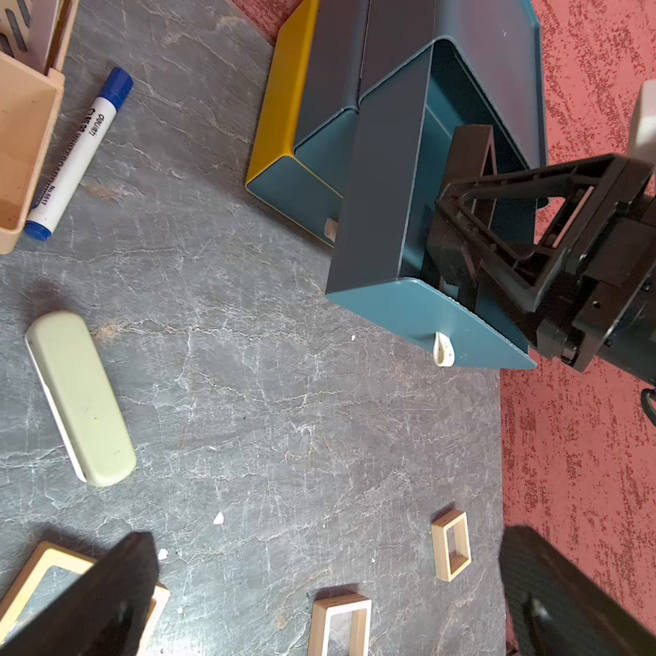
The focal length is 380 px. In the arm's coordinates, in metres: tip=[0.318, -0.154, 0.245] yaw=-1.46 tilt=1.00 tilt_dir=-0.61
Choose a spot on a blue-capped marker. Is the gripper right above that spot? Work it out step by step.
Blue-capped marker: pixel (51, 204)
Where the gripper would land: (99, 474)
Error right in the image ≈ -0.041 m
Error up in the image ≈ 0.162 m
Image right, in the arm's axes = (cos(yaw), sin(yaw)) = (cos(-1.46), sin(-1.46)) = (0.111, -0.994)
Image up, in the arm's axes = (-sin(yaw), cos(yaw)) = (0.994, 0.111)
Move = error right × image right + error up × image up = -0.041 × (0.111, -0.994) + 0.162 × (0.994, 0.111) = (0.156, 0.059) m
Goal = tip + move = (0.318, -0.154) + (0.156, 0.059) = (0.474, -0.095) m
Length of the move = √(0.156² + 0.059²) = 0.167 m
Lined up (within 0.02 m)? 0.167 ≥ 0.02, so no
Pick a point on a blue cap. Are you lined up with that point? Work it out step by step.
Blue cap: pixel (118, 85)
Where the gripper would land: (99, 474)
Error right in the image ≈ -0.013 m (measured in the arm's xy plane; from this camera angle, the point appears right of the landing spot)
Error up in the image ≈ 0.266 m
Image right, in the arm's axes = (cos(yaw), sin(yaw)) = (cos(-1.46), sin(-1.46)) = (0.111, -0.994)
Image up, in the arm's axes = (-sin(yaw), cos(yaw)) = (0.994, 0.111)
Move = error right × image right + error up × image up = -0.013 × (0.111, -0.994) + 0.266 × (0.994, 0.111) = (0.263, 0.042) m
Goal = tip + move = (0.318, -0.154) + (0.263, 0.042) = (0.581, -0.112) m
Length of the move = √(0.263² + 0.042²) = 0.266 m
Lined up (within 0.02 m)? 0.266 ≥ 0.02, so no
